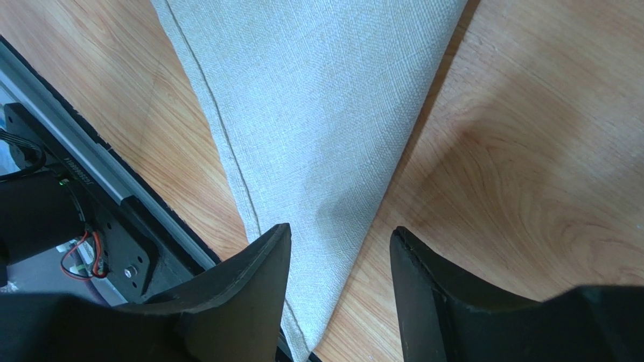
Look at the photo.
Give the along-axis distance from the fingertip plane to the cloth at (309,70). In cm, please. 5 cm more.
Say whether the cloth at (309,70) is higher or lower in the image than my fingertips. In the image, the cloth at (309,70) appears higher than the fingertips.
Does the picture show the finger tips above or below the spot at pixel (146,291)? The finger tips appear above the spot at pixel (146,291) in the picture.
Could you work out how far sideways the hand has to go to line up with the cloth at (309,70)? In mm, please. It comes to 13 mm left.
